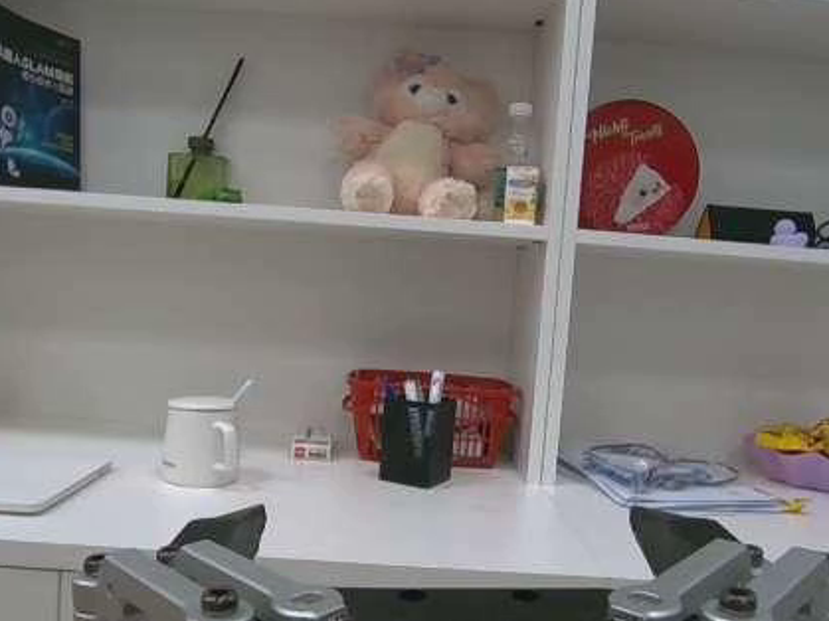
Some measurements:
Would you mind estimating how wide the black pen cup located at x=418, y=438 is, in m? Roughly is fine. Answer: Approximately 0.09 metres.
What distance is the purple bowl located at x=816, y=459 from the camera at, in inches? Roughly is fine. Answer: Approximately 43 inches.
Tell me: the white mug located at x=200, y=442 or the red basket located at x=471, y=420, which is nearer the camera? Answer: The white mug.
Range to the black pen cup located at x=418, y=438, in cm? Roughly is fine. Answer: Approximately 98 centimetres.
